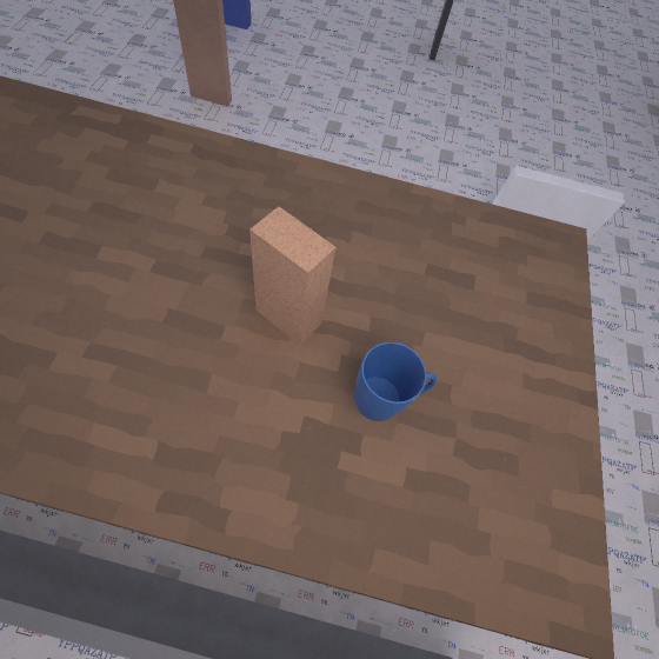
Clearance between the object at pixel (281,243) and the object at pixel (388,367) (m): 0.121 metres
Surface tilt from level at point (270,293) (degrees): 90°
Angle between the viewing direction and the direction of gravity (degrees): 29°
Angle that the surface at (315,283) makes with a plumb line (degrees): 0°
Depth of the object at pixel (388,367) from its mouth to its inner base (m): 0.121 metres
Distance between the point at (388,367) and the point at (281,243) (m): 0.288 metres
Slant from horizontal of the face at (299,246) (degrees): 0°
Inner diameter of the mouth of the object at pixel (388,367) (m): 0.095 metres
